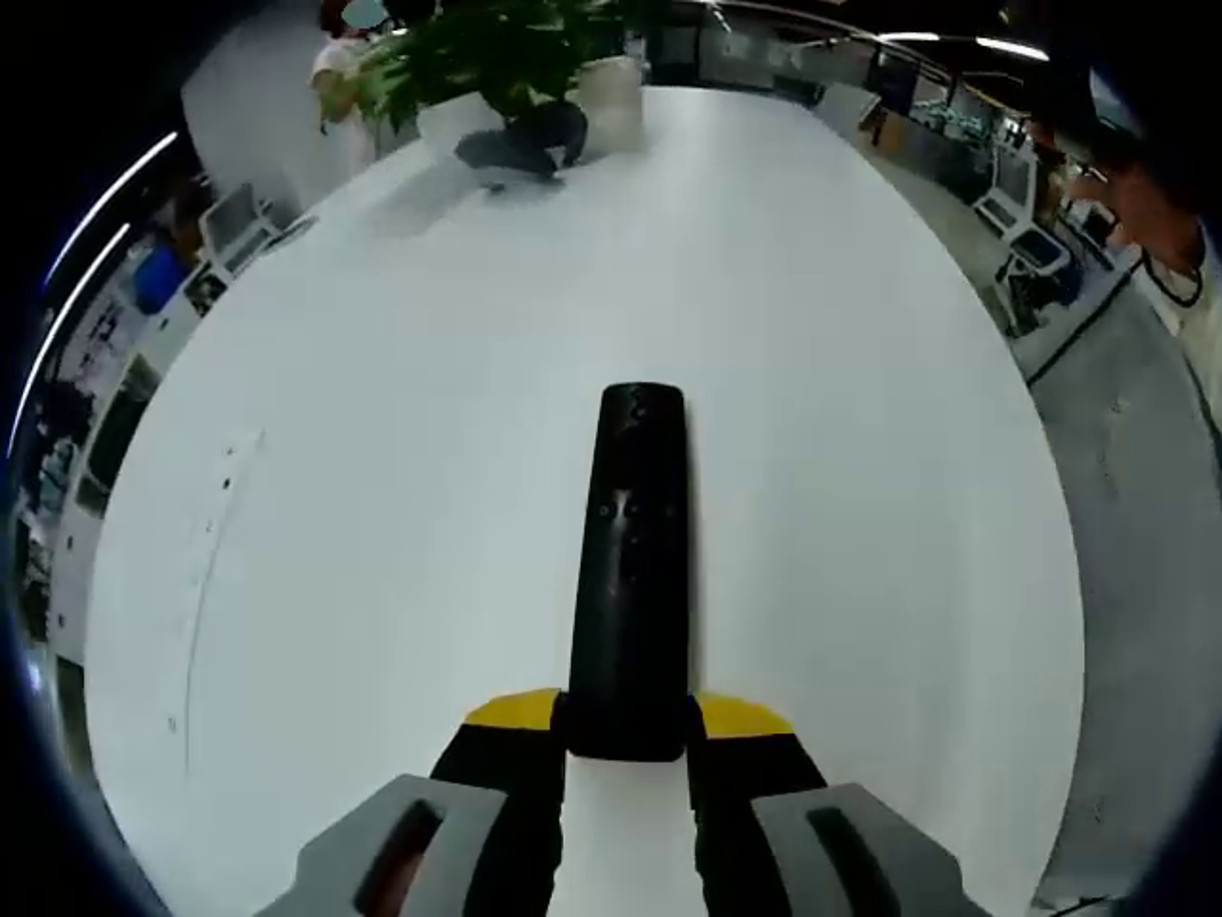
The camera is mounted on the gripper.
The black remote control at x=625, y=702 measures 35 millimetres across.
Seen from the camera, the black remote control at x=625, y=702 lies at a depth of 107 millimetres.
